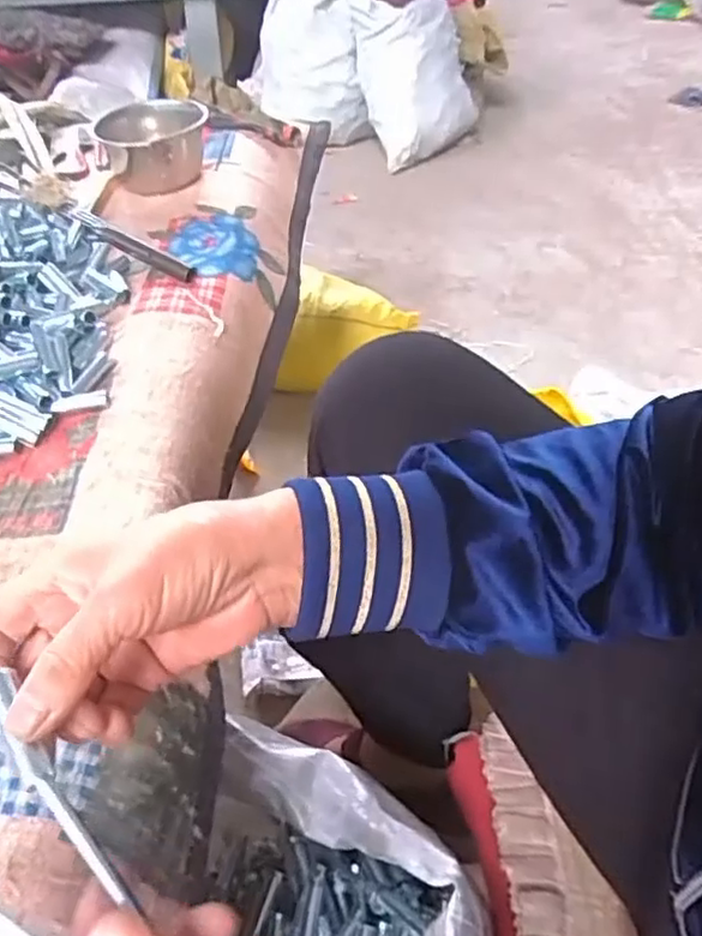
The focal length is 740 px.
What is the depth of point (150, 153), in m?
0.764
